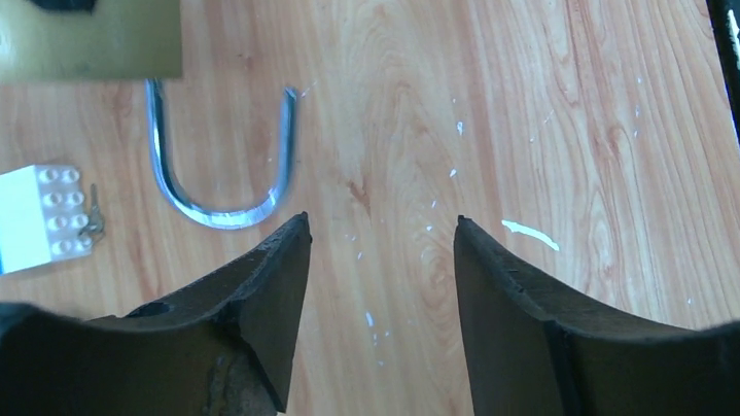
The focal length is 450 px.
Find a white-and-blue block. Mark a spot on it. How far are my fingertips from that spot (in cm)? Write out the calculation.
Where the fingertips would meet: at (382, 225), depth: about 14.9 cm
White-and-blue block: at (28, 215), depth: about 28.3 cm
Forward = object depth - fingertip depth = 28.3 - 14.9 = 13.4 cm
Right of the fingertips: about -23.0 cm
Down from the fingertips: about 1.0 cm
Distance = sqrt(forward^2 + right^2 + down^2) = sqrt(13.4^2 + (-23.0)^2 + 1.0^2) = 26.6 cm
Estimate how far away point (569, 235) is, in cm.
24.3
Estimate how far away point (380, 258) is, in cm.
26.6
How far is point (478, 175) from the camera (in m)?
0.254
